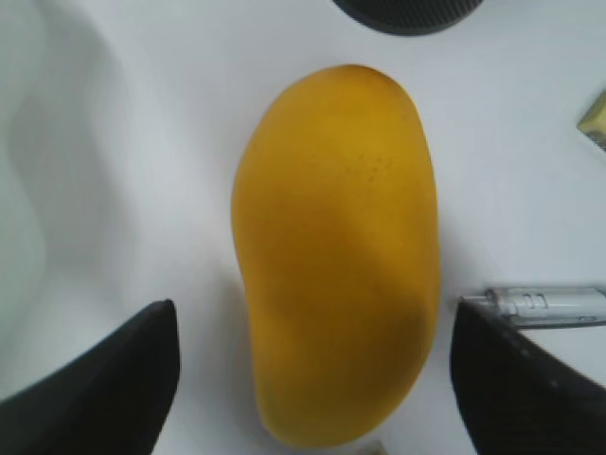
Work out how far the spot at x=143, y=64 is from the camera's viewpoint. 7.0 in
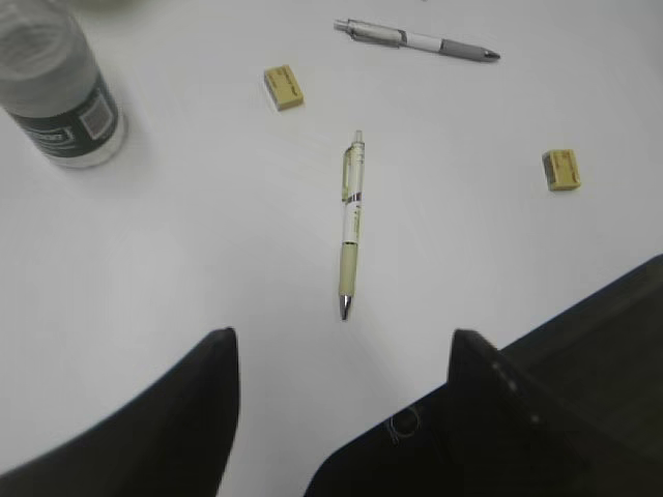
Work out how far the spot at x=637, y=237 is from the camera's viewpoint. 16.2 in
